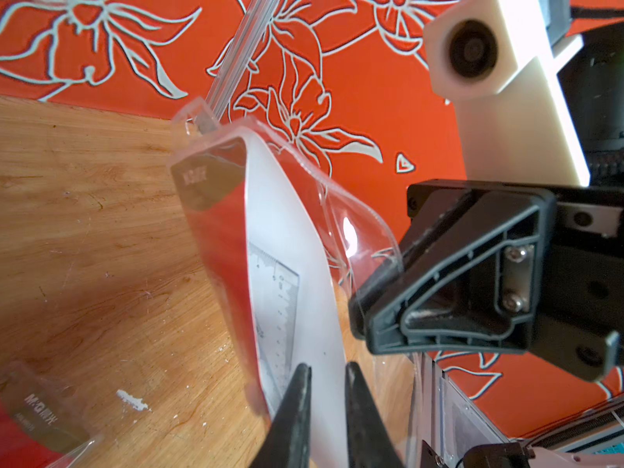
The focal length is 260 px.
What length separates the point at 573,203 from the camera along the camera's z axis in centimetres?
10.3

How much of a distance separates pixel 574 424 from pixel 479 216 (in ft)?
2.223

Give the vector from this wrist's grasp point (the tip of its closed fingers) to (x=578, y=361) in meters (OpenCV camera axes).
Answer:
(0.108, 0.003, 0.011)

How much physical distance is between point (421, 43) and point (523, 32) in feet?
1.549

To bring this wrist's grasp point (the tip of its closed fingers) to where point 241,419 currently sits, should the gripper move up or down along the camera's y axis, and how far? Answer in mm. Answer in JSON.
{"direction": "down", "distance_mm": 131}

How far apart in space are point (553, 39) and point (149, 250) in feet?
1.316

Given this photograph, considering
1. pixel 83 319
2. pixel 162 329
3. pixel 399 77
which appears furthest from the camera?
pixel 399 77

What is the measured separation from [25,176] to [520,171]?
0.467 meters

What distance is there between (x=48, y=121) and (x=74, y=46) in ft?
0.384

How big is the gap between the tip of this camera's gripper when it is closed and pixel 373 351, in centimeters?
1.9

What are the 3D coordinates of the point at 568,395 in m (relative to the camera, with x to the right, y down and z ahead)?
(0.498, 0.294, 0.489)

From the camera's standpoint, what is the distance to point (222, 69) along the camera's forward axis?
24.26 inches

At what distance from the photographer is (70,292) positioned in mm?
266

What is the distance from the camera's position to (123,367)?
252 millimetres

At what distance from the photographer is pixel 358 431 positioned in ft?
0.221

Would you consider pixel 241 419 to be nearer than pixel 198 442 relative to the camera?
No

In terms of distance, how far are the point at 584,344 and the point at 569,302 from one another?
16 millimetres

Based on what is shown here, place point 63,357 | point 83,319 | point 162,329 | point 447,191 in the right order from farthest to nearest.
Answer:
point 162,329 > point 83,319 > point 63,357 > point 447,191

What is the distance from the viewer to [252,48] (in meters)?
0.601

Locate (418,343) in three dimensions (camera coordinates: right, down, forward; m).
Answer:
(0.043, 0.041, 0.104)

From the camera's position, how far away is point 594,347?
0.102 metres

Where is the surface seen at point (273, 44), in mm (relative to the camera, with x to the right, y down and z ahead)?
(-85, -399, 584)

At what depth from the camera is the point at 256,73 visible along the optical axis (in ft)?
2.022

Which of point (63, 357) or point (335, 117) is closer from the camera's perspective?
point (63, 357)

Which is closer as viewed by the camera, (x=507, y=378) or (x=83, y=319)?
(x=83, y=319)

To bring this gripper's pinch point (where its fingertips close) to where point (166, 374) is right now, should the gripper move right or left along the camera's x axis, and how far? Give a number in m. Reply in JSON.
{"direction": "left", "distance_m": 0.146}

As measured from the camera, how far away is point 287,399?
0.077 m
